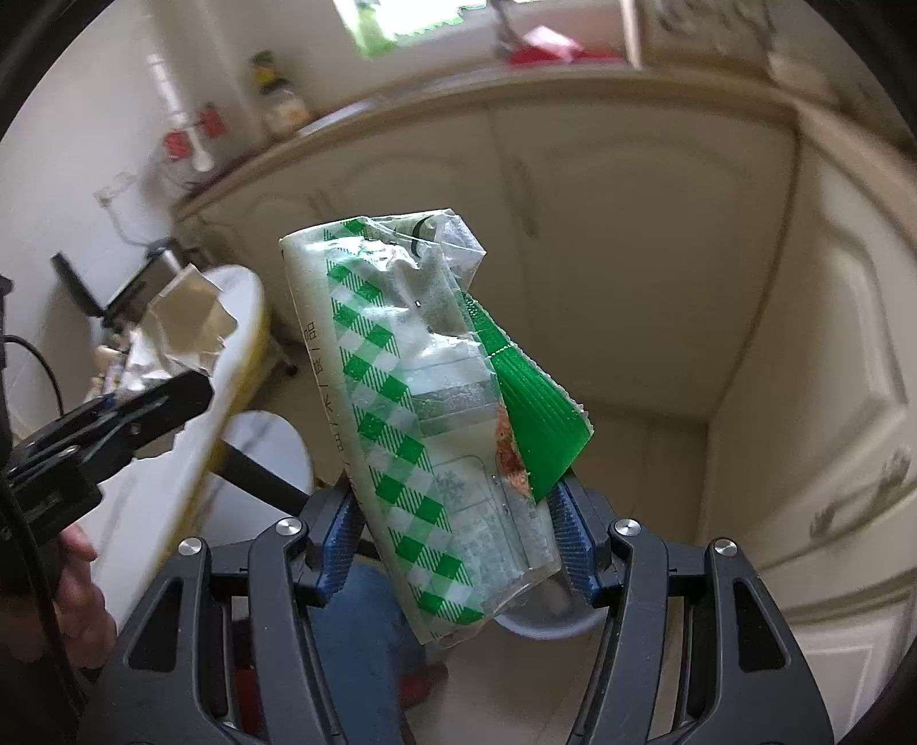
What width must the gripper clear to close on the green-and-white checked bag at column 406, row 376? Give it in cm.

4.6 cm.

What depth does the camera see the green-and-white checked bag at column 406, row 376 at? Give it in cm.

9.4 cm.

